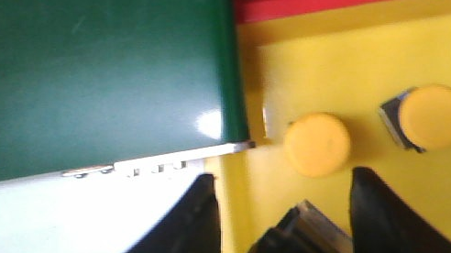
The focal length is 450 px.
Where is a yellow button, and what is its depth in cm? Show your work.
Position in the image: (433, 112)
Opposite edges: (427, 86), (439, 147)
Size in pixels = √((439 − 427)² + (147 − 86)²) = 62 px
Actual size ≈ 3.5 cm
Distance from the camera = focal length × actual size / size in pixels = 450 × 3.5 / 62 = 25.4 cm
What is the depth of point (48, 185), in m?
0.337
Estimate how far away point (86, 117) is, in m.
0.271
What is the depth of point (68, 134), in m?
0.270
